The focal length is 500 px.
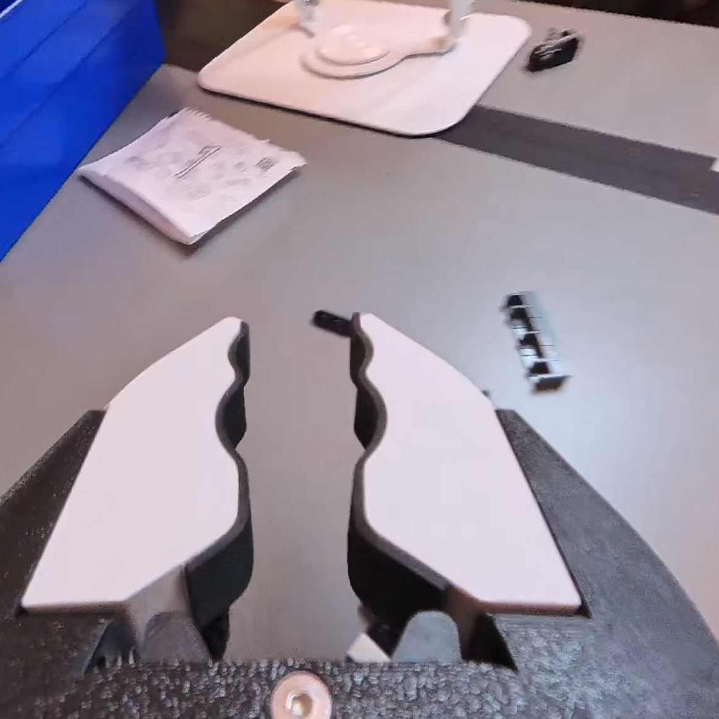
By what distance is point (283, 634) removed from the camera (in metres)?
0.176

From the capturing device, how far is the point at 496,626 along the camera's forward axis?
6.4 centimetres

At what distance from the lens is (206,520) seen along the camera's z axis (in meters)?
0.071

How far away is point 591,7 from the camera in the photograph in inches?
73.19

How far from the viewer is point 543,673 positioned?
59 millimetres

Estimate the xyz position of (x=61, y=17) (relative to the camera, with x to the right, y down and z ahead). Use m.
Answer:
(-0.196, -0.222, 0.300)

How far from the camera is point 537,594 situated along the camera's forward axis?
6.7 cm

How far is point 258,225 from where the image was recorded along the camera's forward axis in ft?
0.977

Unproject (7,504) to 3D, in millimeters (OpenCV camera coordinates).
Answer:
(-53, 22, 69)

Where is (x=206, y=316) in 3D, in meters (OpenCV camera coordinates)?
(-0.085, -0.023, 0.260)

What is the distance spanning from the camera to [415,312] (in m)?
0.254

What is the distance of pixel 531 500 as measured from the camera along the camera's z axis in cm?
8.0
